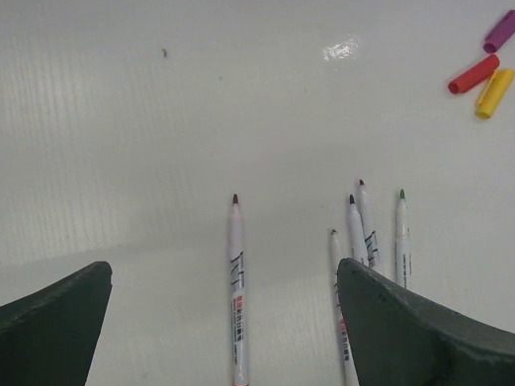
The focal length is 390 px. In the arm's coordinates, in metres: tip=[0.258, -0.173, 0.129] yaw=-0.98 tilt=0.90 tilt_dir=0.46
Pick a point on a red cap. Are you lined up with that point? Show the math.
Red cap: at (483, 69)
Where the gripper would land if lowered straight down: (202, 250)
Offset right in the picture ≈ 0.212 m
Offset up in the picture ≈ 0.136 m
Picture right, in the arm's axes = (cos(yaw), sin(yaw)) = (cos(-0.98), sin(-0.98)) = (0.557, -0.830)
Picture up, in the arm's axes = (-sin(yaw), cos(yaw)) = (0.830, 0.557)
Move = offset right × picture right + offset up × picture up = 0.212 × (0.557, -0.830) + 0.136 × (0.830, 0.557) = (0.231, -0.100) m
Target = tip + move = (0.258, -0.173) + (0.231, -0.100) = (0.489, -0.273) m
Length of the move = √(0.231² + (-0.100)²) = 0.252 m
Lined up (within 0.02 m)? 0.252 ≥ 0.02, so no
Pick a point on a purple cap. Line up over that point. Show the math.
Purple cap: at (514, 18)
Where the gripper would land if lowered straight down: (202, 250)
Offset right in the picture ≈ 0.238 m
Offset up in the picture ≈ 0.177 m
Picture right, in the arm's axes = (cos(yaw), sin(yaw)) = (cos(-0.98), sin(-0.98)) = (0.557, -0.830)
Picture up, in the arm's axes = (-sin(yaw), cos(yaw)) = (0.830, 0.557)
Move = offset right × picture right + offset up × picture up = 0.238 × (0.557, -0.830) + 0.177 × (0.830, 0.557) = (0.279, -0.099) m
Target = tip + move = (0.258, -0.173) + (0.279, -0.099) = (0.537, -0.272) m
Length of the move = √(0.279² + (-0.099)²) = 0.296 m
Lined up before the move (within 0.02 m)? 0.296 ≥ 0.02, so no
